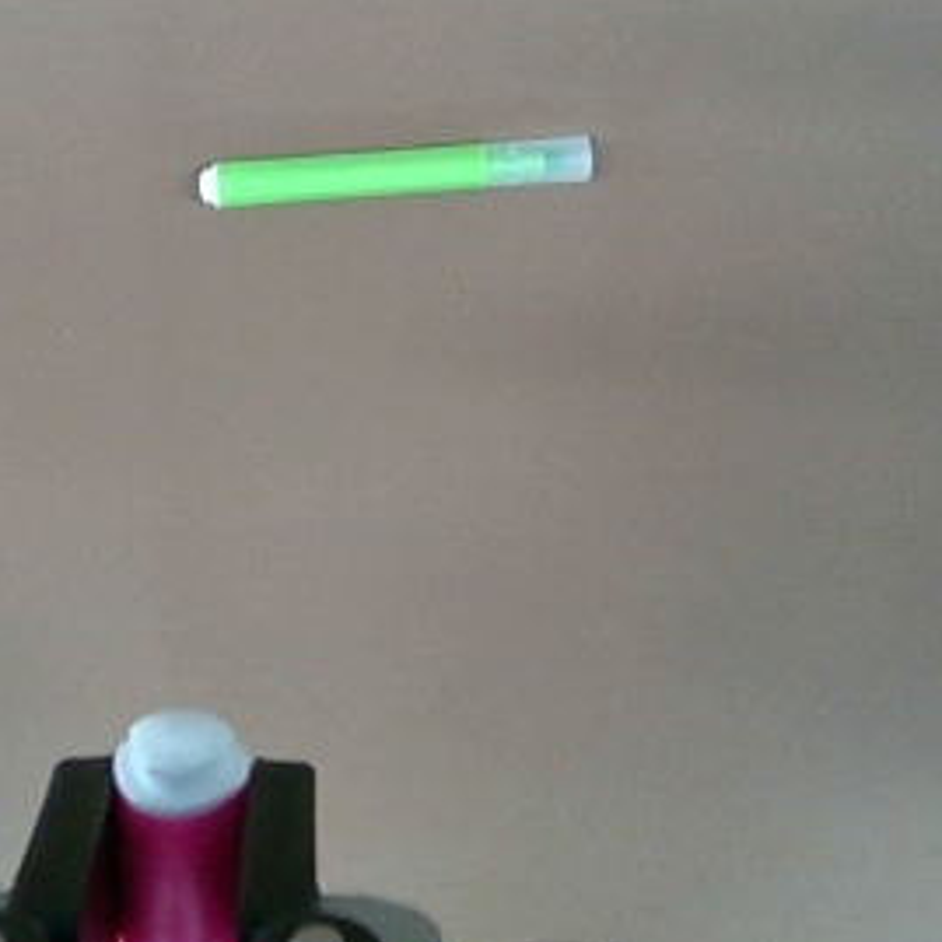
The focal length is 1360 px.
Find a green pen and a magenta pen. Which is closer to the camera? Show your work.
Green pen: pixel (239, 183), depth ≈ 47.0 cm
Magenta pen: pixel (183, 768), depth ≈ 14.3 cm
Depths: 14.3 < 47.0
Closer to the camera: magenta pen
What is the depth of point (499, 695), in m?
0.551
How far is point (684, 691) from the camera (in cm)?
54.6
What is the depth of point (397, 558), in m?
0.528
